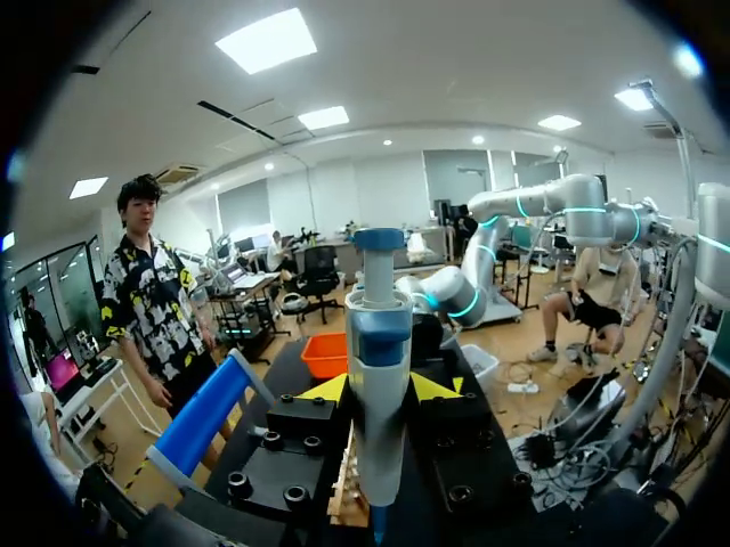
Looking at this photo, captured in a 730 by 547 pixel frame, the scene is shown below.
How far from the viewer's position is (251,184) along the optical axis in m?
5.080

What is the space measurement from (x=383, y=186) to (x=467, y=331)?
154.99 inches

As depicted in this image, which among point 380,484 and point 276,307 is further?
point 276,307

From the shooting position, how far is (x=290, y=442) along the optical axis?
0.211 ft

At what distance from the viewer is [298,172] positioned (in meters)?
5.009

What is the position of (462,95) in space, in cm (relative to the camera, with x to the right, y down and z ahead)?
(106.6, -235.9, 218.0)

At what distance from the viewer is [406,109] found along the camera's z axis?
8.961 ft

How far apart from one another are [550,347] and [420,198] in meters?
4.407

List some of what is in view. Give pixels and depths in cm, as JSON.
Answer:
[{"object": "pipette", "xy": [378, 342], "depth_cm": 8.0}]

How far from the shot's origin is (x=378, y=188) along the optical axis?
16.773 ft

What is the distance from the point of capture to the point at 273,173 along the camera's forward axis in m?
4.758

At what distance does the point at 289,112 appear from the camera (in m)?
2.195

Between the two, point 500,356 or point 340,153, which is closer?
point 500,356

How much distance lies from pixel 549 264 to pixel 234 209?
7.286 m

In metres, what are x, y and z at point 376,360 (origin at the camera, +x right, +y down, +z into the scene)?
(0.000, 0.027, 0.083)

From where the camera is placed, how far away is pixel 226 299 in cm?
182.6

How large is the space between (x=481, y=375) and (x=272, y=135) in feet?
12.327

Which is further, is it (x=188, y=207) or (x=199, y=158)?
(x=188, y=207)
